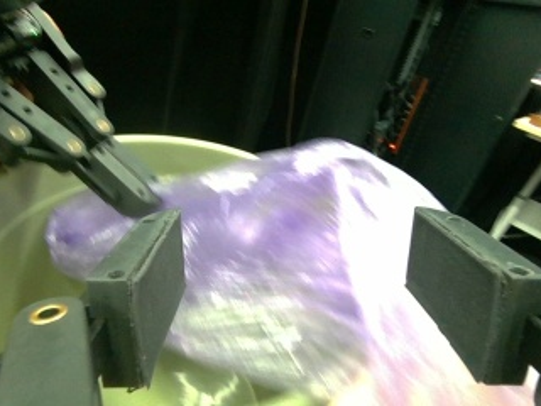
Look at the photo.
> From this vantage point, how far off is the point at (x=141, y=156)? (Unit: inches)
Its depth is about 10.6 inches.
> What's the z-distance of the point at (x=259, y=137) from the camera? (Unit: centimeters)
Looks like 175.0 centimeters.
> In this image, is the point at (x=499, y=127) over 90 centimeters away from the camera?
Yes.
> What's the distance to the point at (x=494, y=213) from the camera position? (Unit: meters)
1.771 meters, roughly.
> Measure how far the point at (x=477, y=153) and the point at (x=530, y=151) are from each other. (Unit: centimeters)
Looks like 26.1 centimeters.
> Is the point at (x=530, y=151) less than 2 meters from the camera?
Yes.
